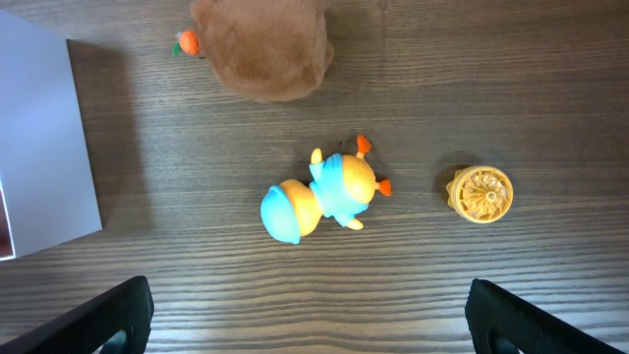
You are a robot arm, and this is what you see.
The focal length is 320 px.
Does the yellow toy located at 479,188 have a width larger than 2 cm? Yes.
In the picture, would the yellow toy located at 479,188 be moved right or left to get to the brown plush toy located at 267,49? Left.
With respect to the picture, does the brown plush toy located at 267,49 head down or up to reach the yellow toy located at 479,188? Down.
